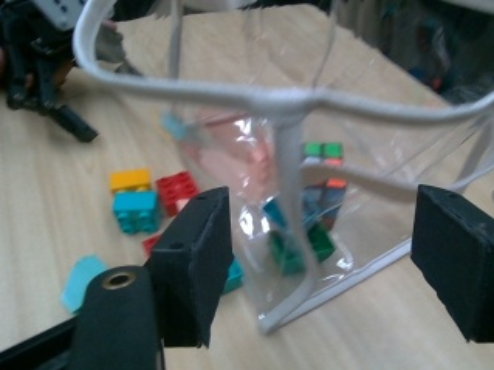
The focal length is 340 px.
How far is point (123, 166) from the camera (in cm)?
33.4
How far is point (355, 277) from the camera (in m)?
0.28
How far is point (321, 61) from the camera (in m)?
0.54
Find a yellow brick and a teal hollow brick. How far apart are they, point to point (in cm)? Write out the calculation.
Yellow brick: at (130, 180), depth ≈ 28.4 cm
Teal hollow brick: at (137, 212), depth ≈ 26.9 cm
Difference in the image plane ≈ 2.9 cm
Depth difference = 28.4 - 26.9 = 1.5 cm
Distance = √(difference in the image plane² + depth difference²) = √(2.9² + 1.5²) = 3.3 cm
